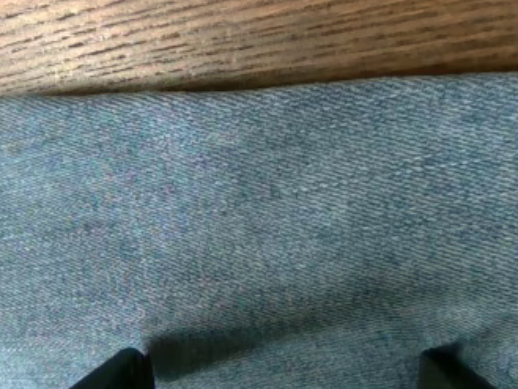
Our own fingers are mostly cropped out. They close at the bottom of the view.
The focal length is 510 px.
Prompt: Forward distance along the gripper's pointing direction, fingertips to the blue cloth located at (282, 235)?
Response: 9 mm along the approach axis.

